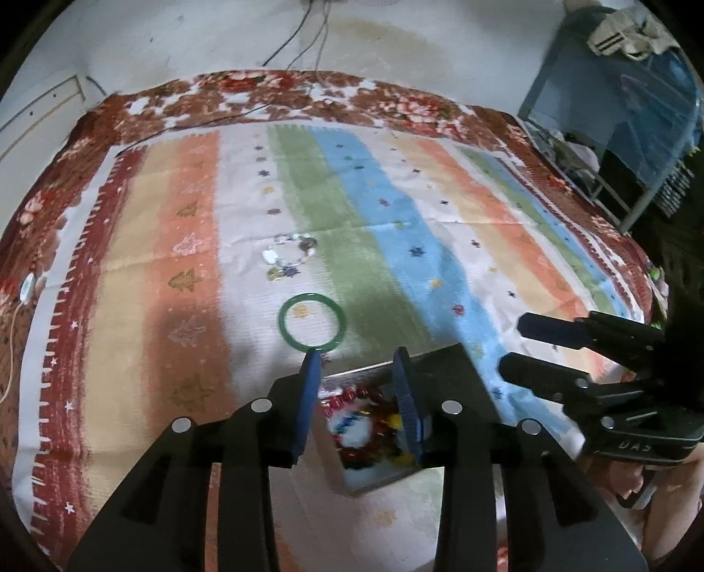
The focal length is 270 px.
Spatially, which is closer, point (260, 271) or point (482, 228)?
point (260, 271)

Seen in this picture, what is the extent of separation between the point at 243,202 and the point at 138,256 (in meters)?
0.18

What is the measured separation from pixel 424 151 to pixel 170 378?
776 millimetres

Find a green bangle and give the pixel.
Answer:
(311, 328)

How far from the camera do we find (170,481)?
1.68 inches

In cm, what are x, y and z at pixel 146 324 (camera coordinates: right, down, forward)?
(-23.0, 3.6, 22.9)

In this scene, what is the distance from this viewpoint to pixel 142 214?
1.044 ft

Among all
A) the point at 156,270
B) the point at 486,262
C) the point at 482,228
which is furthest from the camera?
the point at 482,228

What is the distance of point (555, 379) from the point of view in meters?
0.10

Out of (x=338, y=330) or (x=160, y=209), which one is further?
(x=160, y=209)

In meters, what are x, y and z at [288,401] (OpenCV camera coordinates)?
(-0.023, 0.037, 0.084)

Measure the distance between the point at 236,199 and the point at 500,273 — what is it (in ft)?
1.51

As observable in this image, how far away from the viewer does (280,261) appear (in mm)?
331

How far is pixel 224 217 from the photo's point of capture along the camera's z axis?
0.35 meters

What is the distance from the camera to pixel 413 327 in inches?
12.57

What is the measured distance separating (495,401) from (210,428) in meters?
0.32

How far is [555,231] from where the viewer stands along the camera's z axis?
632 mm

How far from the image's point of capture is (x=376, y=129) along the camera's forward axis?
70.4 centimetres

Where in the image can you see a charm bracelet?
(291, 255)
